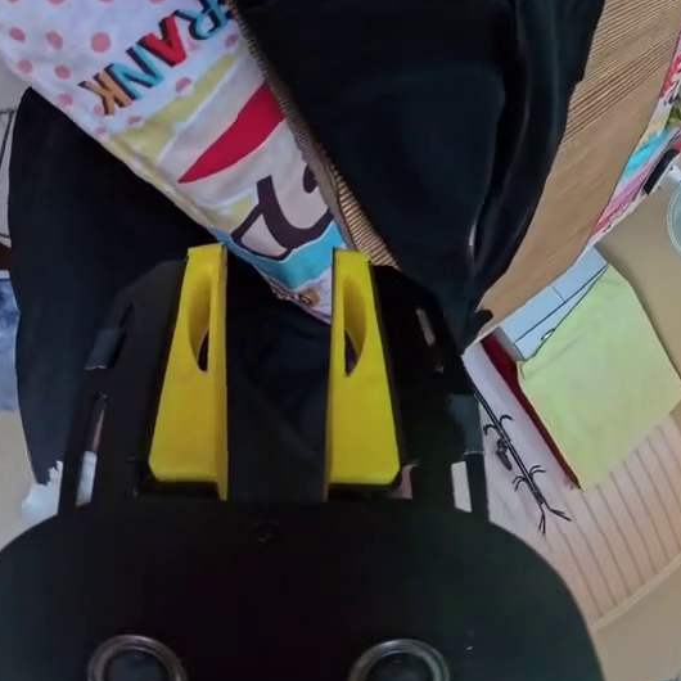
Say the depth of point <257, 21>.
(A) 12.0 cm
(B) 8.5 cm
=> A
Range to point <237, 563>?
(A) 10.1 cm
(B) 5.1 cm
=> B
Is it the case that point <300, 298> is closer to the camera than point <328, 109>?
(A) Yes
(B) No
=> B
